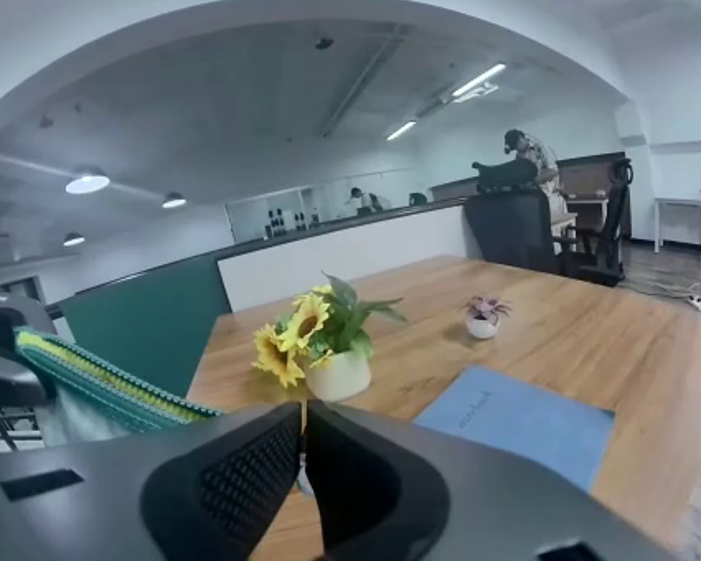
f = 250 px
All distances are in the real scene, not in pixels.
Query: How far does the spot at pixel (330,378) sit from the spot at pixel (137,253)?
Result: 5226 millimetres.
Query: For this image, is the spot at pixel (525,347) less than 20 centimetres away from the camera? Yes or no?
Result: No.
